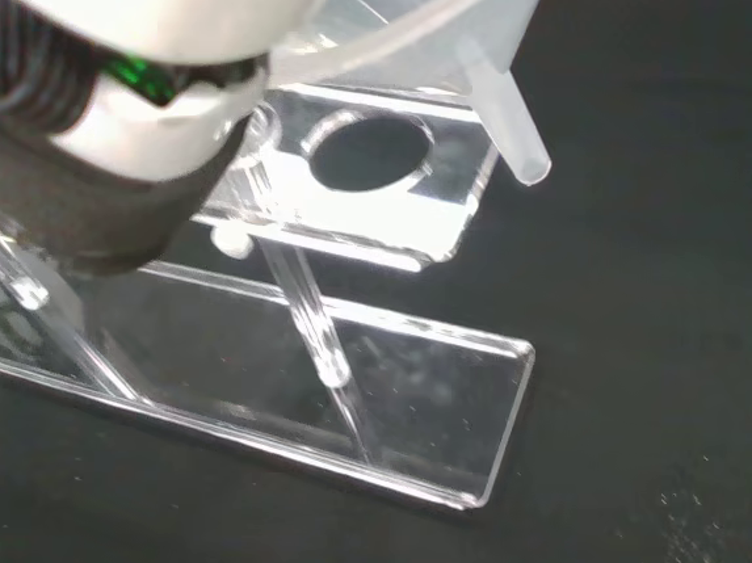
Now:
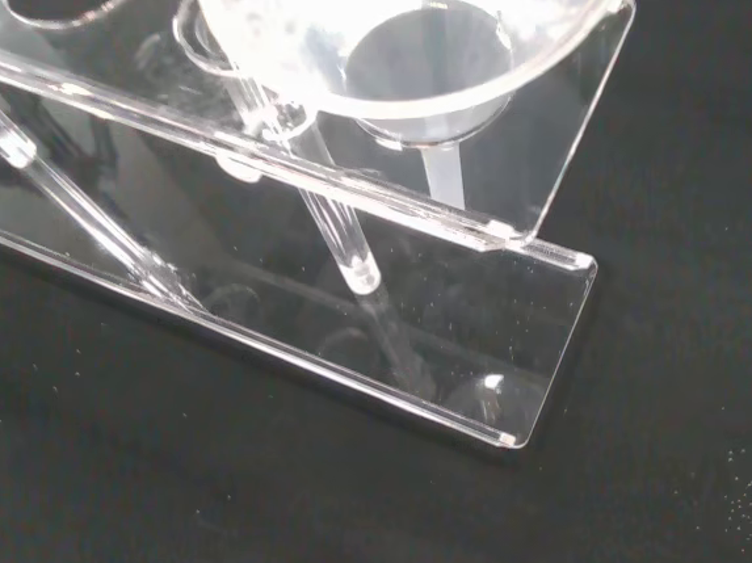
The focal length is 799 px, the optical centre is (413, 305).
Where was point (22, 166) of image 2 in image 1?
[34, 308]
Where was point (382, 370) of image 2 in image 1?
[353, 449]
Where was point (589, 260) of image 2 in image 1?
[528, 346]
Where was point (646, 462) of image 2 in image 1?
[591, 510]
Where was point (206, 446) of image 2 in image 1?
[194, 532]
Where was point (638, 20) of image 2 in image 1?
[553, 163]
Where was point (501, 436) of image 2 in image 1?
[462, 497]
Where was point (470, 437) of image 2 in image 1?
[434, 503]
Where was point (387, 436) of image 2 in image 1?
[360, 508]
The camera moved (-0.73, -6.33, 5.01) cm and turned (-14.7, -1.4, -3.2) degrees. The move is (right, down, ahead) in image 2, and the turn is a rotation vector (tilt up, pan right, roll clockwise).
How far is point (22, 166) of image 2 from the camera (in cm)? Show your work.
Same point in image 1: (34, 308)
Lens distortion: small
Corrected for the turn = (34, 308) rotated by (14.7, 1.4, 3.2) degrees = (51, 78)
Shift in y = 78 - 166 = -88 px
Pixels from centre = 78 - 305 = -227 px
Depth = (focal length · move down - pixels from centre · move ahead) / shift = (799 · (-6.33) - (-227) · 5.01) / (-88) = (-5057.67 - (-1137.27)) / (-88) = -3920.4 / (-88) = 44.6 cm
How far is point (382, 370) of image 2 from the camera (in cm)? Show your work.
Same point in image 1: (353, 449)
Lens distortion: small
Corrected for the turn = (353, 449) rotated by (14.7, 1.4, 3.2) degrees = (371, 239)
Shift in y = 239 - 370 = -131 px
Pixels from centre = 239 - 305 = -66 px
Depth = (focal length · move down - pixels from centre · move ahead) / shift = (799 · (-6.33) - (-66) · 5.01) / (-131) = (-5057.67 - (-330.66)) / (-131) = -4727.01 / (-131) = 36.1 cm
